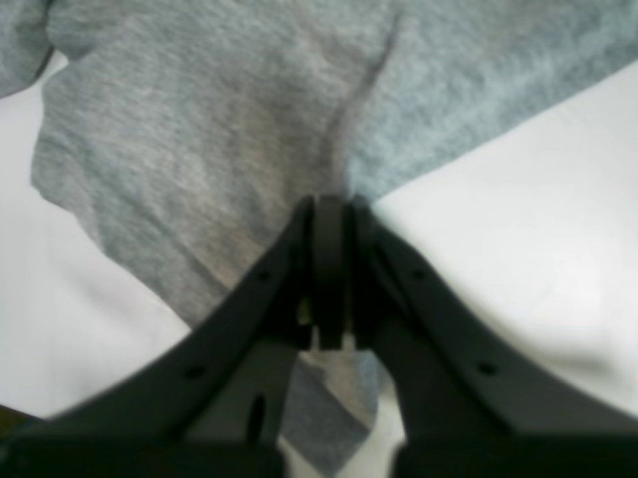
**What depth would a depth sensor at the camera report for point <46, 407>?**
Estimated at 0.195 meters.

**Is distance camera to point <32, 283> smaller than 0.092 meters? Write 1 for yes and 0 for no.**
0

**Which is further off, point <209, 277> or point <564, 133>?**
I think point <209, 277>.

